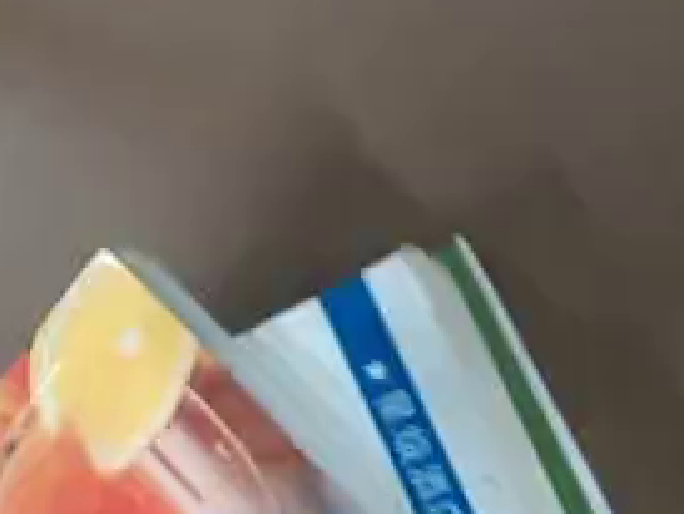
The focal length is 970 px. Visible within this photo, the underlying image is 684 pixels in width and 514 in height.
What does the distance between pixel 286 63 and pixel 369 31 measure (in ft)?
0.07

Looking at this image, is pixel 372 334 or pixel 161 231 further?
pixel 161 231

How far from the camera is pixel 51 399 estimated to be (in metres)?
0.16

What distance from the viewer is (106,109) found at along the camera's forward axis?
0.787 ft

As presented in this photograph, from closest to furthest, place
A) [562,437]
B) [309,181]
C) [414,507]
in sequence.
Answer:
[414,507] < [562,437] < [309,181]

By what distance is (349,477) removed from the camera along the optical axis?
0.499ft

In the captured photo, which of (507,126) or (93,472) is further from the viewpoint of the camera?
(507,126)

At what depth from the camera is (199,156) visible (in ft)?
0.75

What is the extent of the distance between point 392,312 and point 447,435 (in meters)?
0.02

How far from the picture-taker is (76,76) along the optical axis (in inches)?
9.61

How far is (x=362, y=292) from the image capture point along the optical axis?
0.16m

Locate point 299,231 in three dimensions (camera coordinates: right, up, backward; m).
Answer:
(-0.010, 0.005, -0.219)

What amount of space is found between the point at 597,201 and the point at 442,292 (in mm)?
49

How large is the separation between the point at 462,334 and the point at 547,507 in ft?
0.11

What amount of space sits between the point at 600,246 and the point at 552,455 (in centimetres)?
4.3

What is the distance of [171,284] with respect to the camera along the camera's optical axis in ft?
0.54

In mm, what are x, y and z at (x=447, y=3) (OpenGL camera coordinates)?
(22, 54, -213)

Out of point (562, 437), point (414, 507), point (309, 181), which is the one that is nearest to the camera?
point (414, 507)

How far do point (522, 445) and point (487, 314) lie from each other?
31 millimetres

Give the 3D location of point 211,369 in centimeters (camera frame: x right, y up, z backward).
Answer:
(-2.1, -1.8, -15.2)

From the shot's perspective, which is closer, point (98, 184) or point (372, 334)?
point (372, 334)

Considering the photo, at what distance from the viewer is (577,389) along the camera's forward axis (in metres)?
0.20

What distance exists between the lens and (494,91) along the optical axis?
207 millimetres
